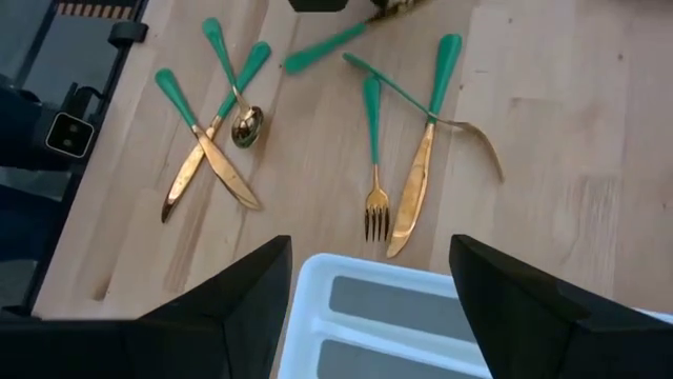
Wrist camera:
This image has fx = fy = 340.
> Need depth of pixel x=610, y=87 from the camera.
approximately 30.4 centimeters
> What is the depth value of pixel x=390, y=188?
approximately 32.7 centimeters
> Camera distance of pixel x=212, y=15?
approximately 43.5 centimeters
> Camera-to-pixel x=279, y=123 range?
approximately 37.3 centimeters
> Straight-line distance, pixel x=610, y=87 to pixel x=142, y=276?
approximately 49.6 centimeters
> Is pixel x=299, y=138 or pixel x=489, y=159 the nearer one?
pixel x=489, y=159
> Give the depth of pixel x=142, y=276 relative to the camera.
approximately 36.4 centimeters
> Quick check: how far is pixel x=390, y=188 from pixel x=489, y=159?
approximately 9.4 centimeters
